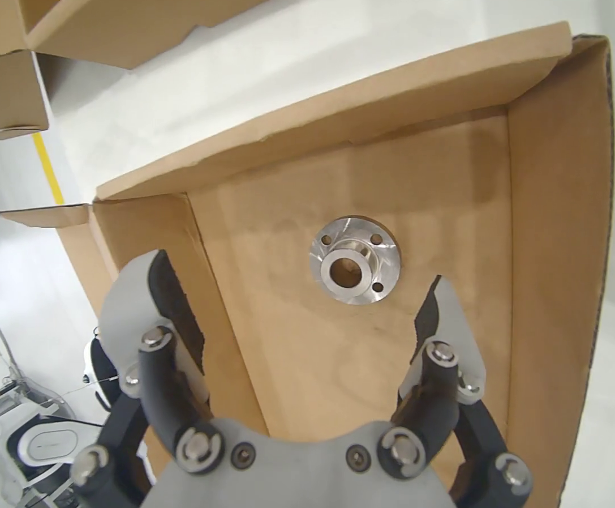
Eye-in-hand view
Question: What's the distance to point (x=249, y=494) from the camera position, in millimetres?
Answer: 51

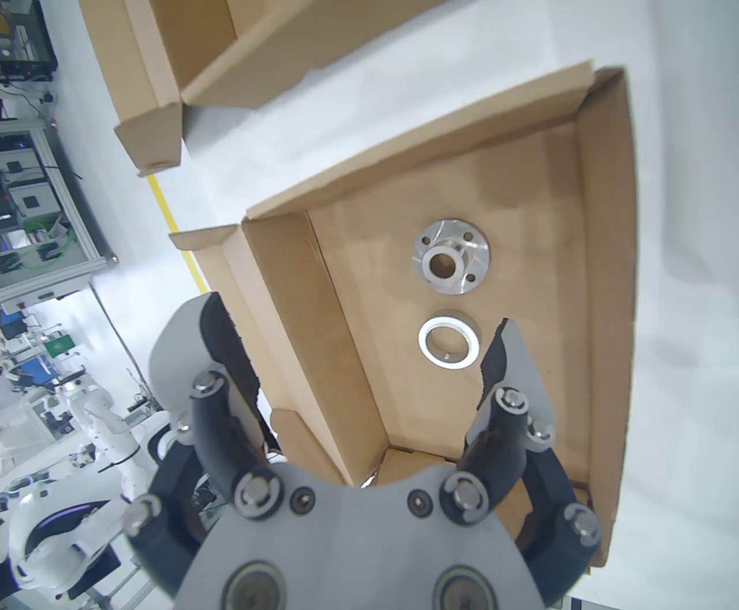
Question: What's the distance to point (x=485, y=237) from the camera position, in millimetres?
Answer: 187

